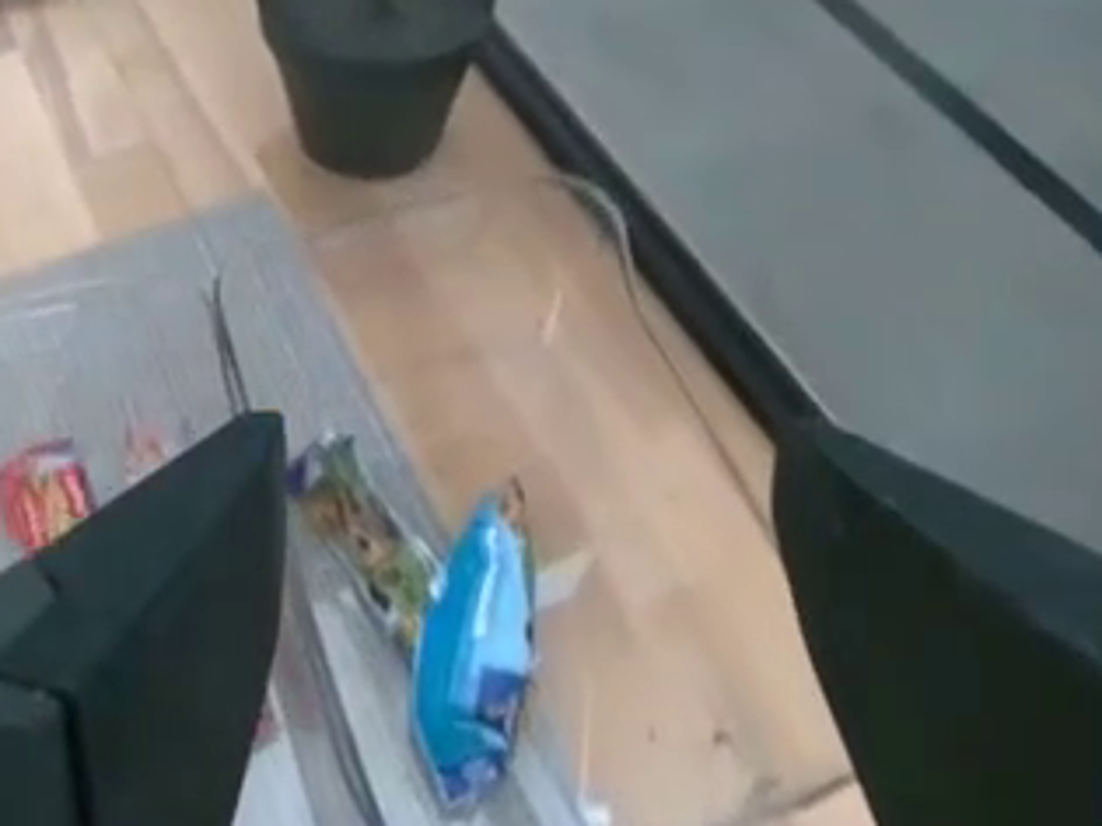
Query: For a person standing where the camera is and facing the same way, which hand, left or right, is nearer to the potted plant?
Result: Left.
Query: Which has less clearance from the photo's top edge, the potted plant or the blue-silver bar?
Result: The potted plant.
